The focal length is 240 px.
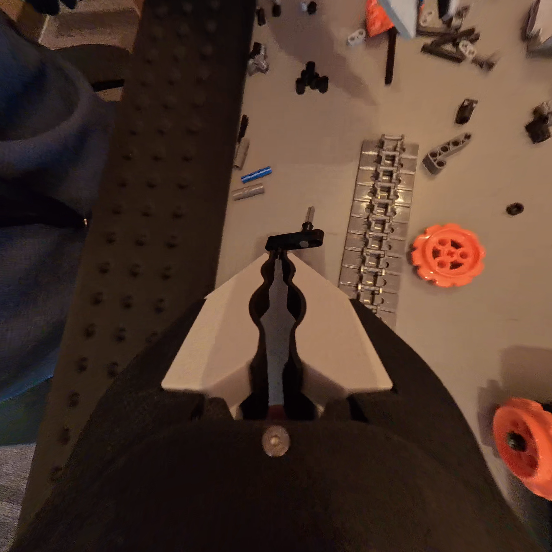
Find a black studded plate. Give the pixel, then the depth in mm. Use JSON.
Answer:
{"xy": [155, 208], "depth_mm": 168}

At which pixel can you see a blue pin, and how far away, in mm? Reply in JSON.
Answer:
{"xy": [256, 174], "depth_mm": 179}

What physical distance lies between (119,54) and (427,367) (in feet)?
2.11

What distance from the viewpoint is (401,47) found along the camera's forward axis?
7.29 inches

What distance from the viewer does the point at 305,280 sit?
106 millimetres

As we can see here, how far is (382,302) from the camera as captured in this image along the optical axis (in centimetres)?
15.3

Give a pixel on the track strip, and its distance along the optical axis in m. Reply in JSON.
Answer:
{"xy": [378, 223], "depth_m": 0.162}

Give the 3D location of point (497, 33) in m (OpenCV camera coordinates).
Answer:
(0.166, -0.181, 0.175)

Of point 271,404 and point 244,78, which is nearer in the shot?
point 271,404

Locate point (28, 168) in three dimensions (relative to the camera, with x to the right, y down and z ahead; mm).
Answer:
(-164, -72, 160)

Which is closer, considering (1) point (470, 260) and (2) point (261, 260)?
(2) point (261, 260)

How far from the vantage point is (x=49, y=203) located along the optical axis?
17.2 cm

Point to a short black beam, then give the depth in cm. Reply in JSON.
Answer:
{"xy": [294, 238], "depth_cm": 14.7}

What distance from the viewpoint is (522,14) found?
0.17 m

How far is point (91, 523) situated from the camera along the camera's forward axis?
0.04 meters

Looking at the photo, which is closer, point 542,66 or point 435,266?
point 435,266

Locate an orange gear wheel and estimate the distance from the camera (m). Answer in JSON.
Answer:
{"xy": [448, 254], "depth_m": 0.146}

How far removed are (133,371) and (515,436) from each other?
0.564 feet

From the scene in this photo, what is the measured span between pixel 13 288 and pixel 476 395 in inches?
11.56

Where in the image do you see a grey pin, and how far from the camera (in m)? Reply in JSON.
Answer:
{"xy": [248, 191], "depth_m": 0.176}

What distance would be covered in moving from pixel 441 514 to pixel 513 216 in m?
0.19

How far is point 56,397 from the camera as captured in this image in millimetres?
154

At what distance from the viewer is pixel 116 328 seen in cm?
15.6
